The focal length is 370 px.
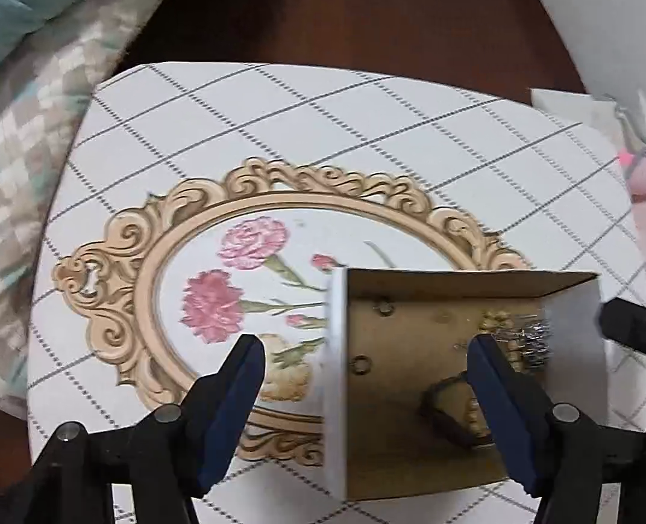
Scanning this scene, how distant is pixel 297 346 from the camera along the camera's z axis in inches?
9.38

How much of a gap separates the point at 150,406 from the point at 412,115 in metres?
0.306

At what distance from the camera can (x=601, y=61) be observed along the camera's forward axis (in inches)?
28.88

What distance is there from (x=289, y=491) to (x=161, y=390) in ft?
0.350

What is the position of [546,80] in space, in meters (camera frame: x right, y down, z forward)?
(0.712, -0.587, 0.929)

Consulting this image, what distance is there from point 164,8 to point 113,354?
1091 millimetres

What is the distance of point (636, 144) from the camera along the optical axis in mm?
575

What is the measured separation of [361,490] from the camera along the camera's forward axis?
0.164 metres

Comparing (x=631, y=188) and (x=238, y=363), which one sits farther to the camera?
(x=631, y=188)

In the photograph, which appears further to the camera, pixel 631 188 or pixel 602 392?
pixel 631 188

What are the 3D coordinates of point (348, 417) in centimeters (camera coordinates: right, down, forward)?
(1.4, 10.2, 22.6)

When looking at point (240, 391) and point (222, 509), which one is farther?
point (222, 509)

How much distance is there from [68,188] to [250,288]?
0.179 m

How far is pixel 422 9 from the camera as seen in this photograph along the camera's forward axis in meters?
0.945

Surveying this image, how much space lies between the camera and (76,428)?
0.231ft

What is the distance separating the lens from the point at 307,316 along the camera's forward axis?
0.244m

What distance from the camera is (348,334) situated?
240mm

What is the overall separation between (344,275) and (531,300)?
168mm

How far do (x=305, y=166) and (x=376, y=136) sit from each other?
0.213 ft

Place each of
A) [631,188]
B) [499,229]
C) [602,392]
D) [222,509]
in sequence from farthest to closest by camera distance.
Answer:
[631,188]
[499,229]
[222,509]
[602,392]

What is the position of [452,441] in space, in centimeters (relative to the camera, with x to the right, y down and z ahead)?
(8.1, 11.9, 21.2)

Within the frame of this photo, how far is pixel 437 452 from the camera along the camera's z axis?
0.734ft

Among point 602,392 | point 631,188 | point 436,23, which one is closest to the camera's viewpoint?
point 602,392
